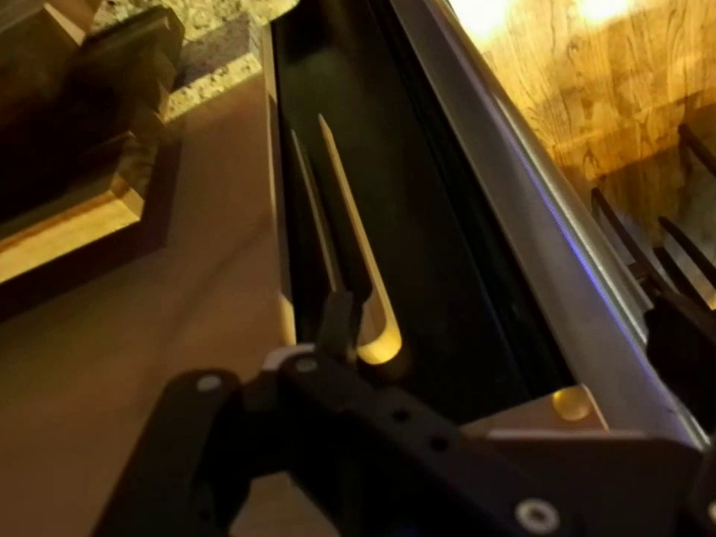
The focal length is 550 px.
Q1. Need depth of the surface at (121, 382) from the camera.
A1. The camera is 13.4 in from the surface at (121, 382).

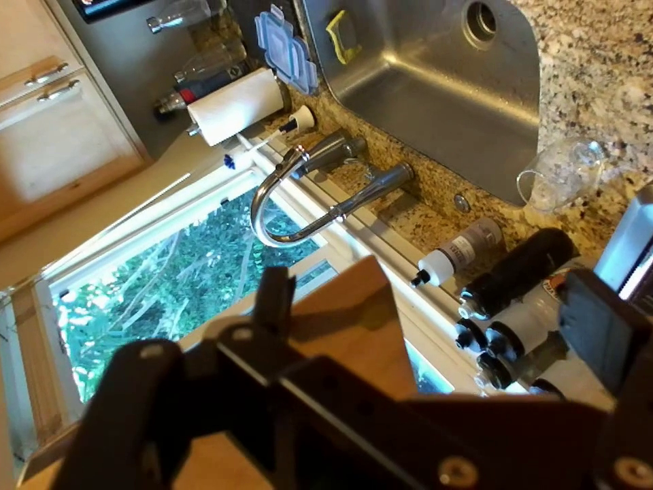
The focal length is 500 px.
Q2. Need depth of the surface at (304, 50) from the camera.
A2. The camera is 51.4 in from the surface at (304, 50).

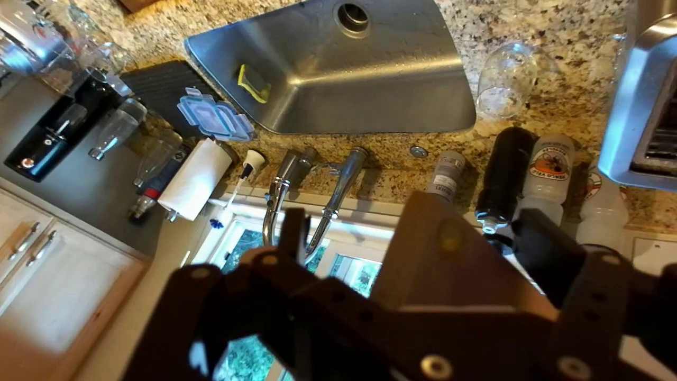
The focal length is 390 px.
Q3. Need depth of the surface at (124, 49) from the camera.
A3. The camera is 47.3 in from the surface at (124, 49).

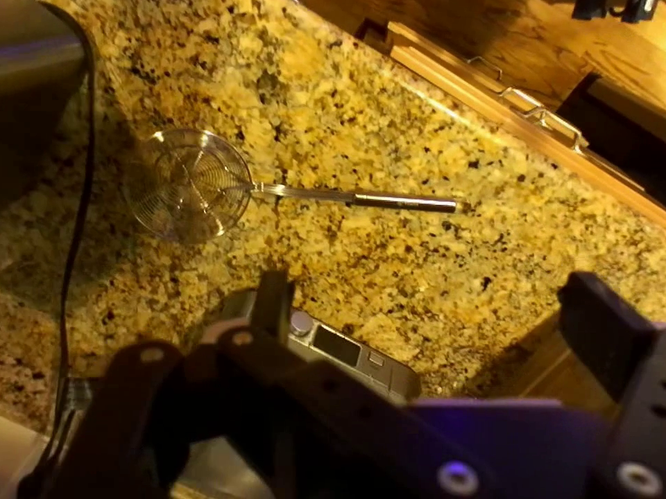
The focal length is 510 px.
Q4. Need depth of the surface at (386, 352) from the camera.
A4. The camera is 28.3 in from the surface at (386, 352).

